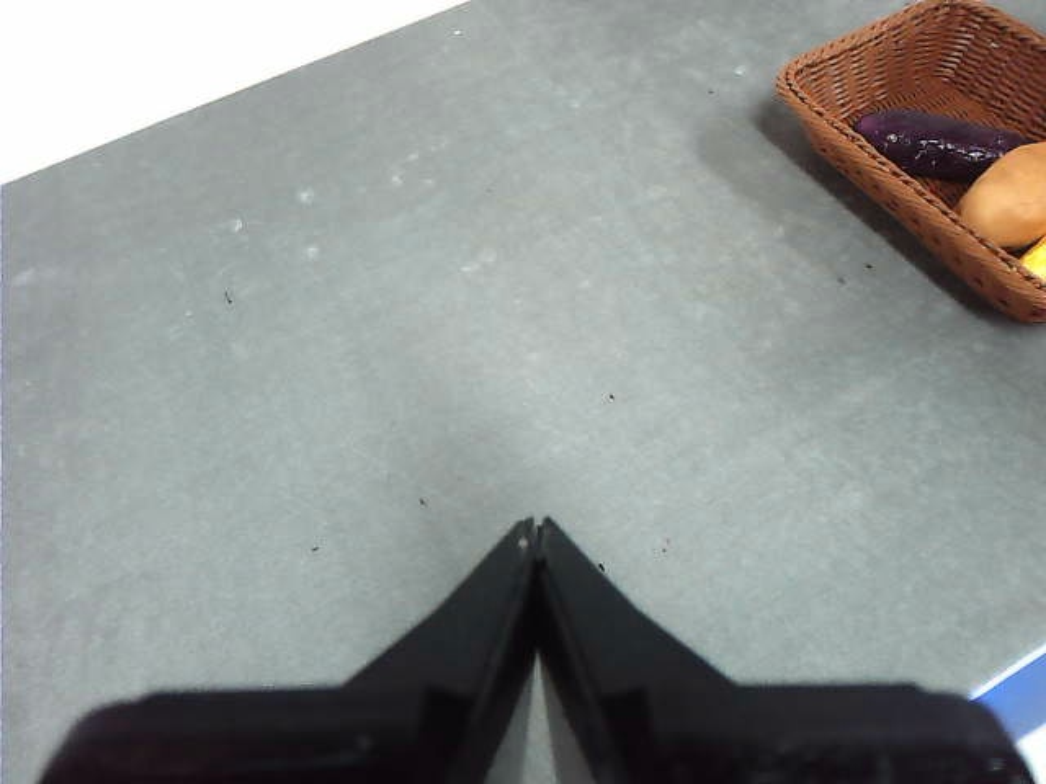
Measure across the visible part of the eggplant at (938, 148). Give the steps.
Real size ~ 4.6 cm
Opposite edges: (933, 178), (945, 117)
Size in the image = sqrt((945 - 933)**2 + (178 - 117)**2) = 62 px
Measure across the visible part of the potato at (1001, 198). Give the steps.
Real size ~ 6.0 cm
Opposite edges: (1001, 157), (1001, 247)
Size in the image = 247 - 157 = 90 px
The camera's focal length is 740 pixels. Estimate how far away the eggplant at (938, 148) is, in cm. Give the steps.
Depth = focal length * real size / size in the image = 740 * 4.6 / 62 = 54.9 cm
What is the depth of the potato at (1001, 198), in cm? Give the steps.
Depth = focal length * real size / size in the image = 740 * 6.0 / 90 = 49.3 cm
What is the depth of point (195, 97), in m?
0.747
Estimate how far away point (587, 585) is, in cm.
10.3
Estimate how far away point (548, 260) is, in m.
0.581
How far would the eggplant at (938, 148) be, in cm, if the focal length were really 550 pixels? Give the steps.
Depth = focal length * real size / size in the image = 550 * 4.6 / 62 = 40.8 cm
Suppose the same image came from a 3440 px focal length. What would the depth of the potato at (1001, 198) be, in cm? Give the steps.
Depth = focal length * real size / size in the image = 3440 * 6.0 / 90 = 229.3 cm
